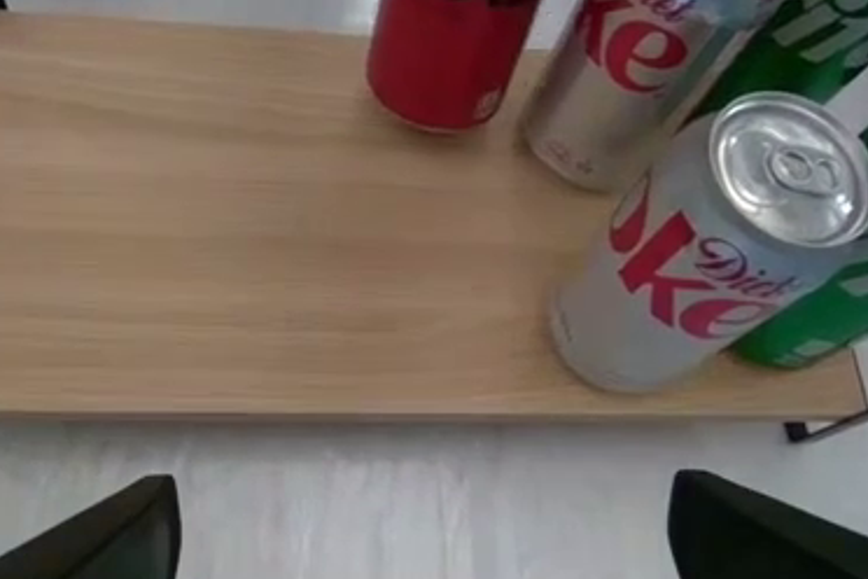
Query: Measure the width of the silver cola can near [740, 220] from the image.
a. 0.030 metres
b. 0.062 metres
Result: b. 0.062 metres
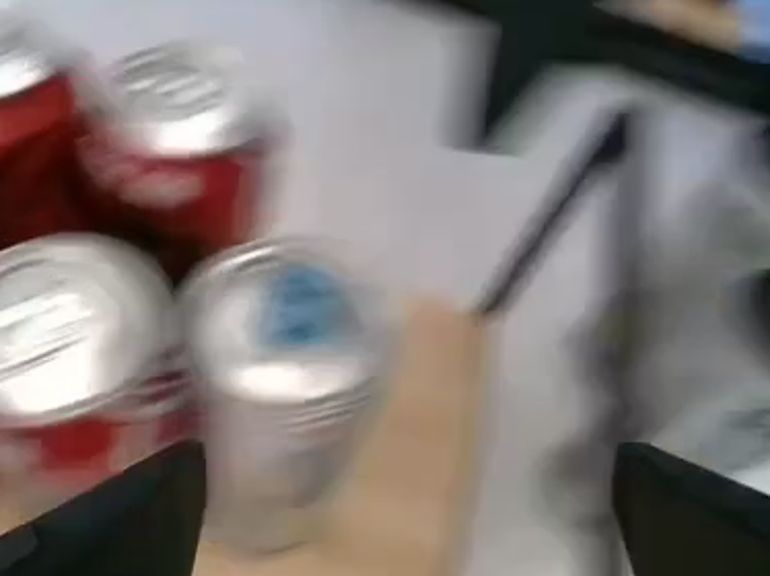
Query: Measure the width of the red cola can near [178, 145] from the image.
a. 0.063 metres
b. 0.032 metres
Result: a. 0.063 metres
